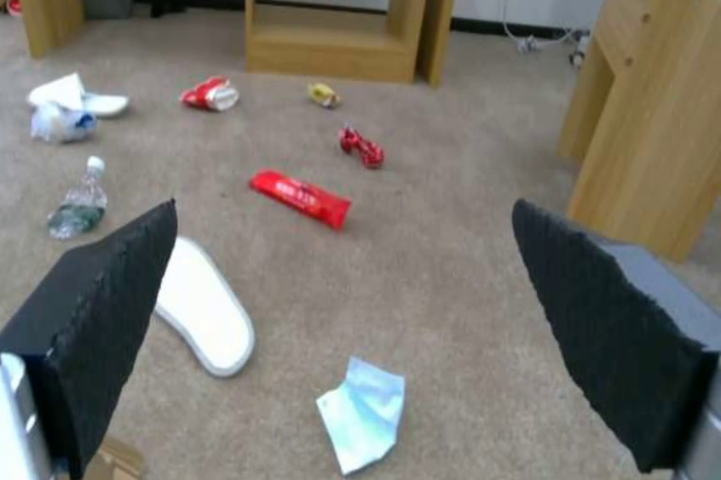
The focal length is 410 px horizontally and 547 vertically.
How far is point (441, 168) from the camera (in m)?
1.054
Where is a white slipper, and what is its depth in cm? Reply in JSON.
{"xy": [205, 311], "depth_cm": 62.1}
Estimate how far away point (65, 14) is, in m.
1.476
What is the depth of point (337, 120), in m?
1.195
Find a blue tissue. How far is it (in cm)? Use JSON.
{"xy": [363, 413], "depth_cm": 52.8}
